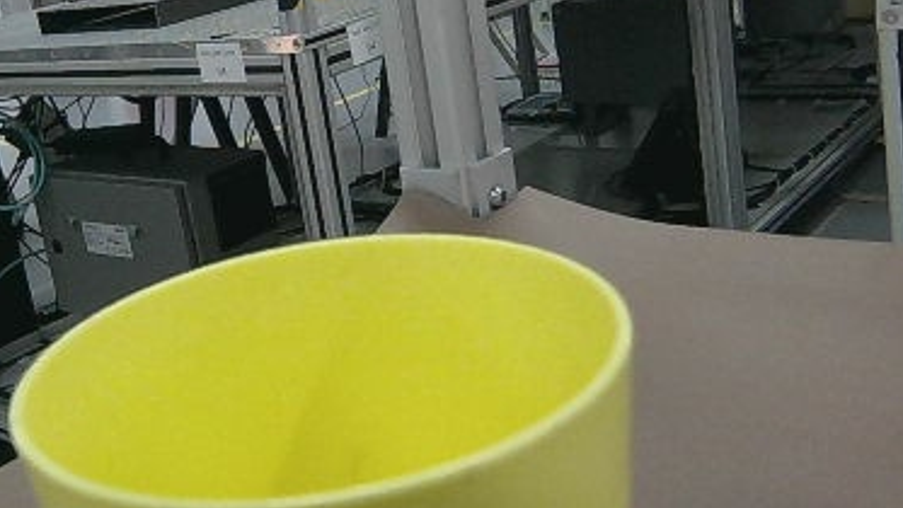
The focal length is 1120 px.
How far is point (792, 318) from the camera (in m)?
0.32
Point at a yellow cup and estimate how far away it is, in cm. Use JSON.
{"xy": [330, 465], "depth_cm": 17.6}
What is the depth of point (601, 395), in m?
0.12
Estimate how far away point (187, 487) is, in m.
0.16
